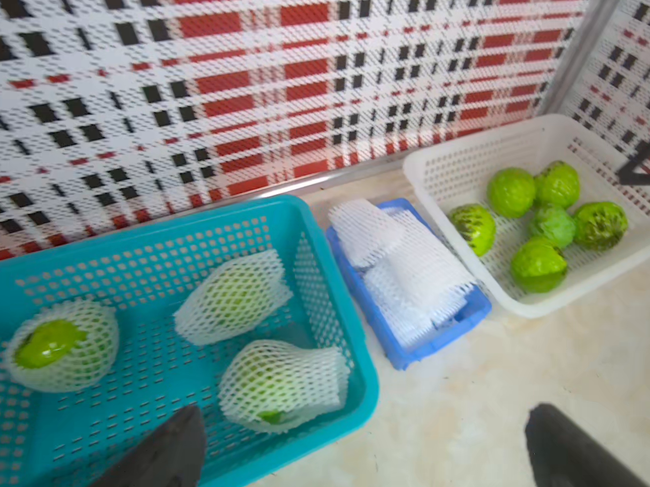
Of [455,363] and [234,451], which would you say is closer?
[234,451]

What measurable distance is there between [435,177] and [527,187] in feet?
0.46

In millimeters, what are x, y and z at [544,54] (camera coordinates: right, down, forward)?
(437, -352, 607)

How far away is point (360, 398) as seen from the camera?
0.29 m

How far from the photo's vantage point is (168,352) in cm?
41.7

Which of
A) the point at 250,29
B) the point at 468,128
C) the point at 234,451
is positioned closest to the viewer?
the point at 234,451

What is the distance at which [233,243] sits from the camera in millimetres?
430

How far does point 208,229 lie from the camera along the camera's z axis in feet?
1.34

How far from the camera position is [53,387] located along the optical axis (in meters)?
0.36

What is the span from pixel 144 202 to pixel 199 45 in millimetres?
247

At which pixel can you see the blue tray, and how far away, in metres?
(445, 340), 0.361 metres

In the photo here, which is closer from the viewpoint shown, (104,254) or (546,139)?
(104,254)

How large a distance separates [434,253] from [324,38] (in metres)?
0.32

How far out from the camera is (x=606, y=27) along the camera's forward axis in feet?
1.85

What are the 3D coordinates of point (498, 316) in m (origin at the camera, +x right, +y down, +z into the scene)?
(0.240, 0.093, 0.438)

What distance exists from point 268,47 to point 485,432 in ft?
1.67

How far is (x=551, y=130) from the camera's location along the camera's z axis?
539 millimetres

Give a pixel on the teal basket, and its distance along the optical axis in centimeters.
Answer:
(130, 239), 38.7 centimeters

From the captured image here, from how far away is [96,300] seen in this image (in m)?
0.42
